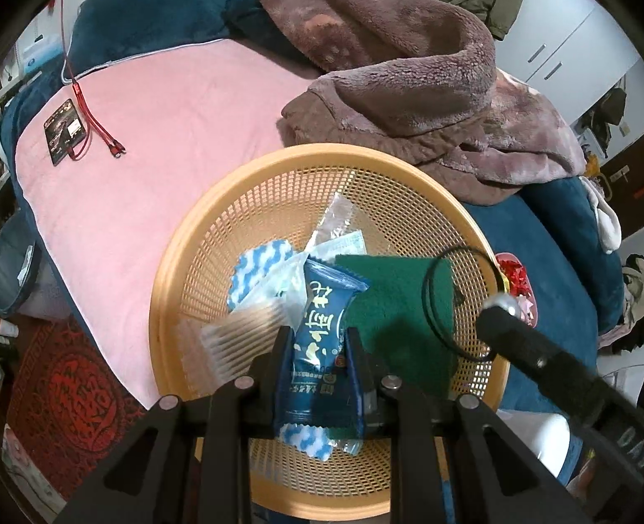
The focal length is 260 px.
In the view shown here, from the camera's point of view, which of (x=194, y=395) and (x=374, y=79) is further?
(x=374, y=79)

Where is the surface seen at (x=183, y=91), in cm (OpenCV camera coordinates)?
(-22.5, -27.9, 30.1)

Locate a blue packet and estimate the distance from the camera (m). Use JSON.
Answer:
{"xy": [323, 330], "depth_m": 0.108}

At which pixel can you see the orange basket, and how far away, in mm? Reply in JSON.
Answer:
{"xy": [190, 284], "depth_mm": 140}

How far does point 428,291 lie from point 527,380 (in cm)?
33.8

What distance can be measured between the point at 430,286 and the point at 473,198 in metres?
0.318

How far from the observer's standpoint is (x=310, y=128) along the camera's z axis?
11.10 inches

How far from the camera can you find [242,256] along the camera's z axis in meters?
0.202

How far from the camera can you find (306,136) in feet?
0.925

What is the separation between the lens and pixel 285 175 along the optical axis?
182 millimetres

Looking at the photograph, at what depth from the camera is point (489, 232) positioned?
0.399 metres

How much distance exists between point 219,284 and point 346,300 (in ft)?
0.353

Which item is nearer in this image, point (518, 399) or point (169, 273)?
point (169, 273)

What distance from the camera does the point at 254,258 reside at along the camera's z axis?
0.676 ft

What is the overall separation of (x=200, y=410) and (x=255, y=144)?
12.63 inches

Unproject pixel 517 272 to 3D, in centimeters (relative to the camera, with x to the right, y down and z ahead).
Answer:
(33.4, 1.5, 34.4)

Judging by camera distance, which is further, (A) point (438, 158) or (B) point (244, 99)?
(A) point (438, 158)

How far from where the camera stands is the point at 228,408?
6.3 centimetres

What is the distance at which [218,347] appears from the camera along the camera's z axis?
5.37 inches
